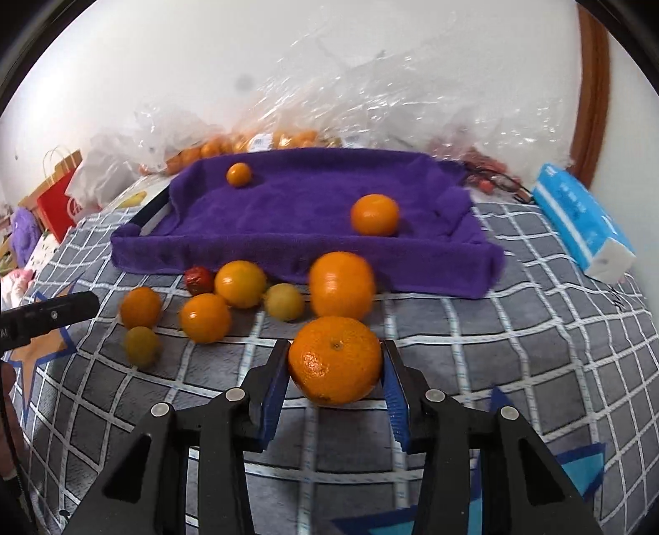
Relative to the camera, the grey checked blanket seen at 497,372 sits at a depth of 118mm.
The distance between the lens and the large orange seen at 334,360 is 95mm.
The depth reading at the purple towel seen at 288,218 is 241mm.
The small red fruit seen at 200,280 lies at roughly 170mm from the camera.
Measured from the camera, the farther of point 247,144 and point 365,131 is point 247,144.
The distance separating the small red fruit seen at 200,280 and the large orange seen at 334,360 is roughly 125mm.
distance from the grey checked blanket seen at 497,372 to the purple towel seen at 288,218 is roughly 214mm
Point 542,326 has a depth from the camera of 130mm.
